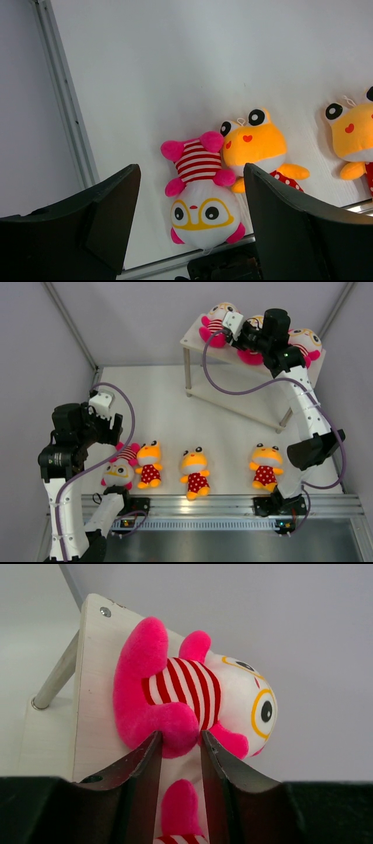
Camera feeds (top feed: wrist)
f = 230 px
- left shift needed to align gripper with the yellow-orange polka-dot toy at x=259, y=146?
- no
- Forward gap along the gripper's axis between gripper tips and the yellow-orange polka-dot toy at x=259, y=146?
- 5 in
